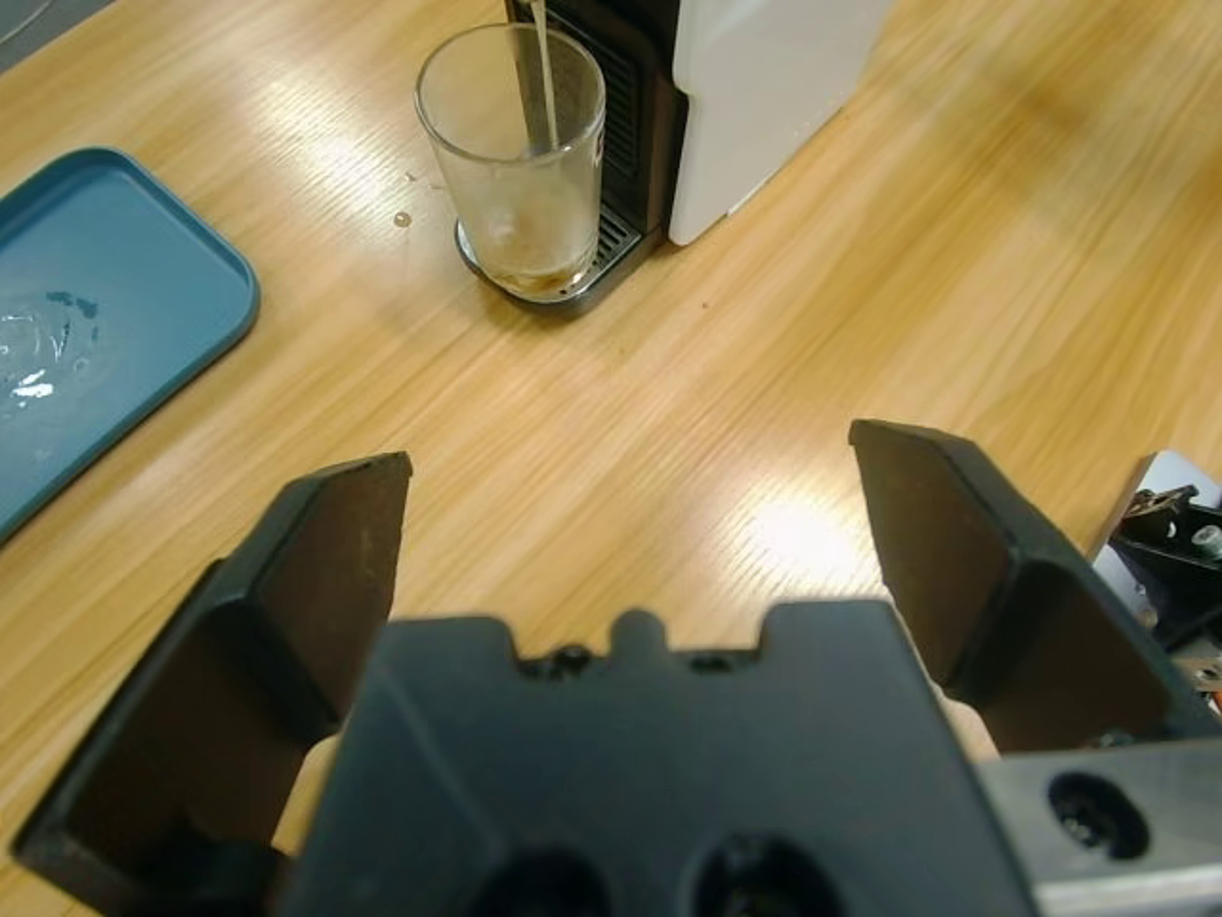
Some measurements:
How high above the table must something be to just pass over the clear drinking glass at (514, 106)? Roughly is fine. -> roughly 0.10 m
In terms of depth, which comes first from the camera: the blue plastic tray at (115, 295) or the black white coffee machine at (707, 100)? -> the black white coffee machine
